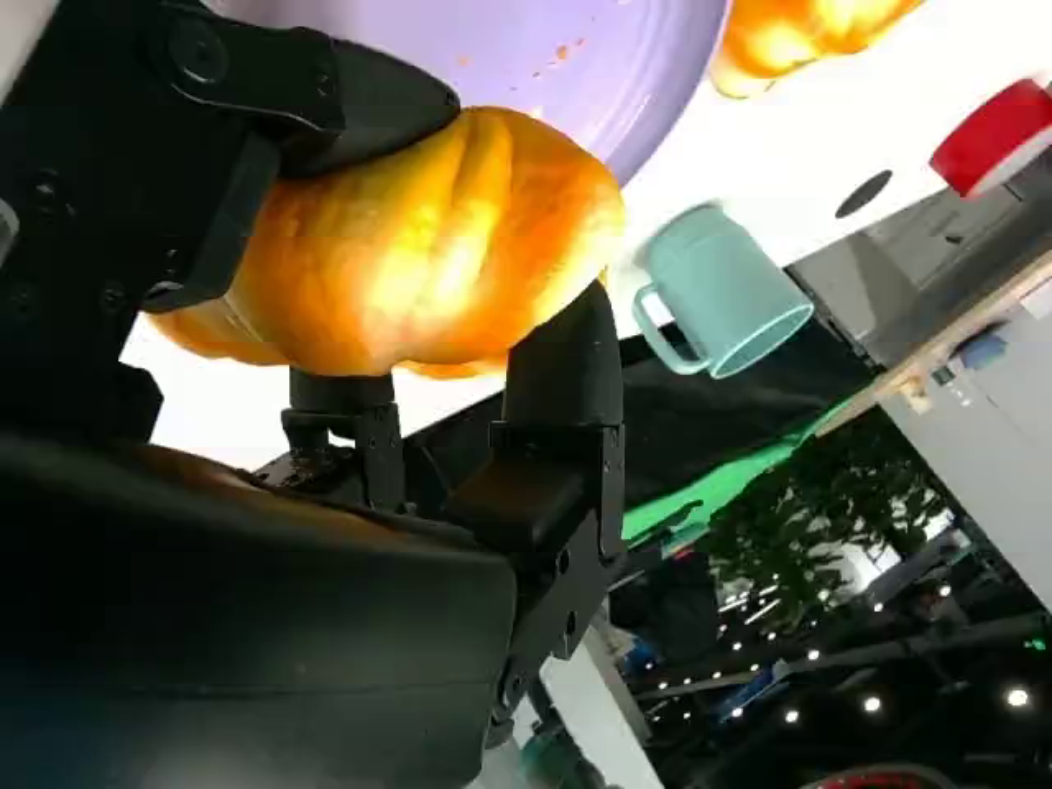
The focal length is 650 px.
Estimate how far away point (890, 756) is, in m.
4.41
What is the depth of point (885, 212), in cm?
65.5
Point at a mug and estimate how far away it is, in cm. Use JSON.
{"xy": [735, 304], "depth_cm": 39.5}
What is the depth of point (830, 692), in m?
4.71
